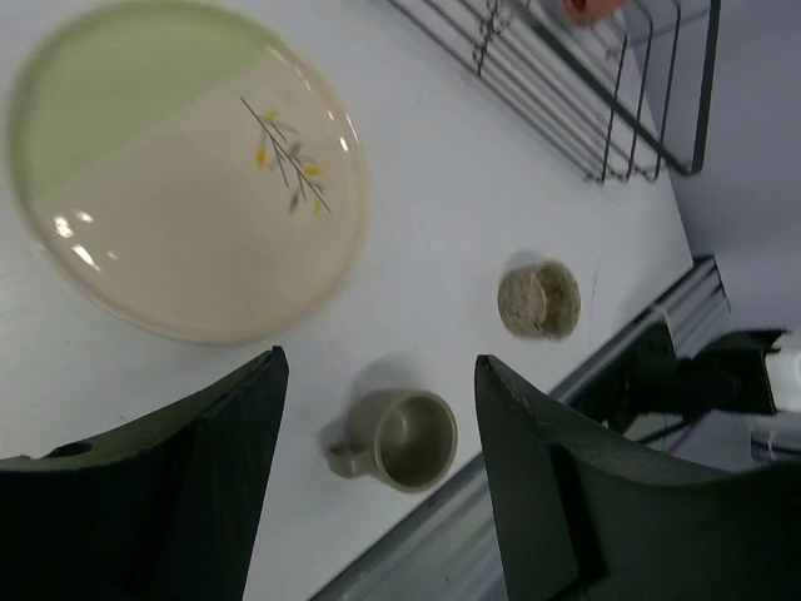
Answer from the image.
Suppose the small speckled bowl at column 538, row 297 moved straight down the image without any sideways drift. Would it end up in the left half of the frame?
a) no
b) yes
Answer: a)
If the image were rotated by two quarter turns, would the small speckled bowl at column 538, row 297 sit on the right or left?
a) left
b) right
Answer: a)
